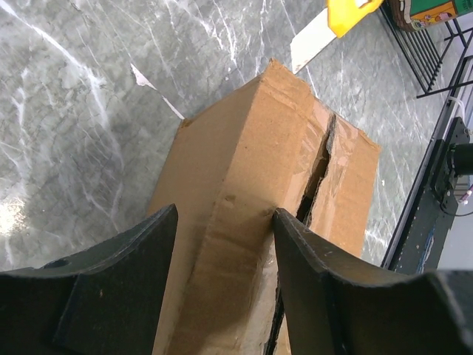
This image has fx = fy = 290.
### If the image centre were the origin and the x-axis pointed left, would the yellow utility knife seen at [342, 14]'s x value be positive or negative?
negative

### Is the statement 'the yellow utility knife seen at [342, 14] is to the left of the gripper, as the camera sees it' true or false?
false

